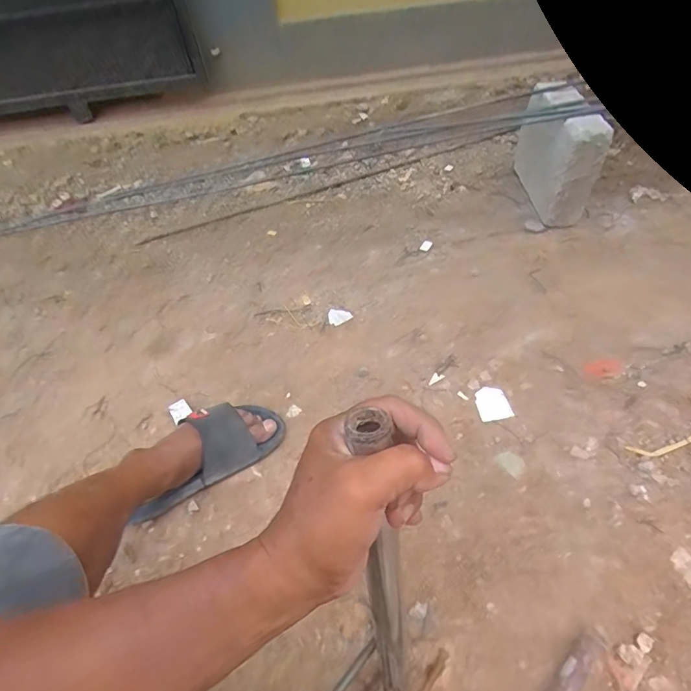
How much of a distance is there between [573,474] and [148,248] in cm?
97.5

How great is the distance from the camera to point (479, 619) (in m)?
0.542

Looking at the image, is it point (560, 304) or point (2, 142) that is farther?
point (2, 142)

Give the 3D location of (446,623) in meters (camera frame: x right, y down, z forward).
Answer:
(0.117, 0.322, 0.541)

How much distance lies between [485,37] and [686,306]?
1124mm

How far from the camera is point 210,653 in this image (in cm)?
22.6

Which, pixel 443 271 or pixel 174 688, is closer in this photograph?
pixel 174 688

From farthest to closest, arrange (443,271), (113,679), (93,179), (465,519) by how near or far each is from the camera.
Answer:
(93,179) → (443,271) → (465,519) → (113,679)

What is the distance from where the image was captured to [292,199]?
117.7cm

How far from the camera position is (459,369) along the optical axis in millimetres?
782

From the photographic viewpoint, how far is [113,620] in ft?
0.740

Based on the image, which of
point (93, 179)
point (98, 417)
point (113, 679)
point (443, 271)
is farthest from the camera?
point (93, 179)

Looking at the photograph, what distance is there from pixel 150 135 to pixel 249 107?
0.313m

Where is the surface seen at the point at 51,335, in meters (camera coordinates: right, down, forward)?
(-0.590, -0.020, 0.939)

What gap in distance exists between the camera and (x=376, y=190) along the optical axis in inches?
46.08

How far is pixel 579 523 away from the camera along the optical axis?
0.605 meters

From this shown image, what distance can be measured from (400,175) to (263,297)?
0.534 m

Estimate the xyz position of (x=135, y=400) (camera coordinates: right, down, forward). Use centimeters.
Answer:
(-36.7, 9.5, 81.4)

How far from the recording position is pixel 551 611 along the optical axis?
1.772 feet

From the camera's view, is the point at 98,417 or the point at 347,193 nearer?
the point at 98,417

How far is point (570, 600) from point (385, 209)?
0.857m

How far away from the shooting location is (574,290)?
876mm

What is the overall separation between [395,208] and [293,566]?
3.246 feet
